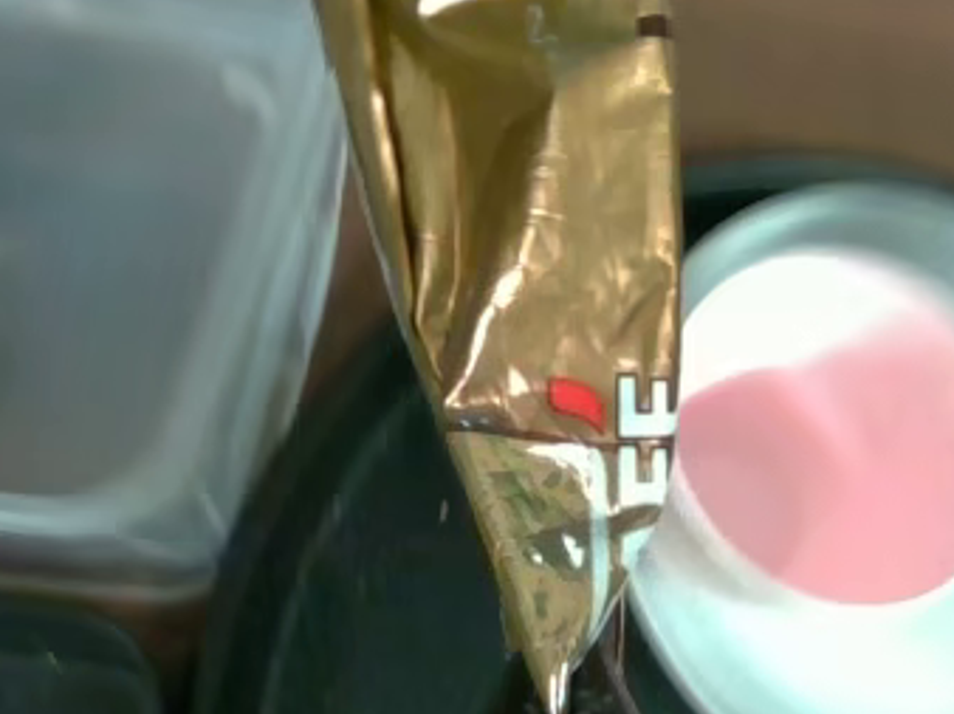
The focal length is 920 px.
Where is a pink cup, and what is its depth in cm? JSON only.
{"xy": [890, 393], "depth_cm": 20.4}
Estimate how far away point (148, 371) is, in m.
0.254
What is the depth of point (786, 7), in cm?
35.6
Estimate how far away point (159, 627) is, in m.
0.232
